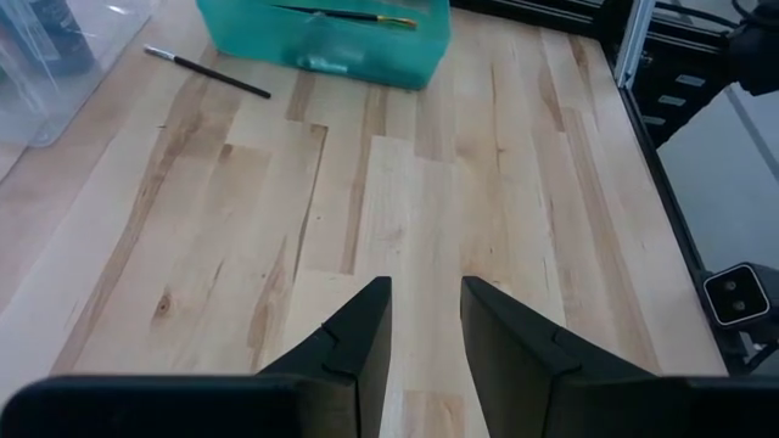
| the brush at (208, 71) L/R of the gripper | left |
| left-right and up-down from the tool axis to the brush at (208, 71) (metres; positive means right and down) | -0.197, -0.065 |
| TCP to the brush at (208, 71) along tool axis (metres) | 0.325 |
